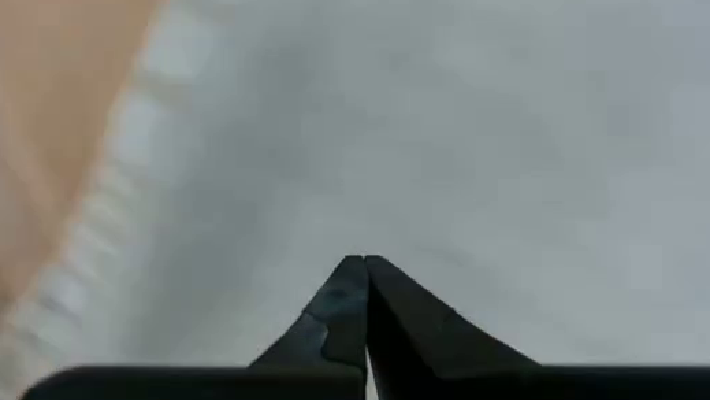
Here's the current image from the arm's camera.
- I want to know how far pixel (601, 10) is from the camera. I need it in millimetres.
- 132 millimeters
- I want to know how far pixel (428, 360) is from the camera. I need it in millimetres.
- 61 millimeters
- I want to know how far pixel (571, 92) is from the camera. I need it in millimetres.
- 138 millimeters
- I want to know how far pixel (692, 350) is from the camera. I need it in millimetres.
- 169 millimeters
- I want to know how far pixel (241, 345) is from the camera. I need it in millimetres.
- 151 millimeters
- I want to know how far pixel (561, 34) is from the camera. I need it in millimetres.
- 133 millimeters
- Estimate the distance that separates pixel (428, 360) and pixel (561, 34). I need it in millimetres.
- 112 millimeters
- Please tell me the depth of pixel (29, 356) as seen from the camera. I need it in millimetres.
- 143 millimeters
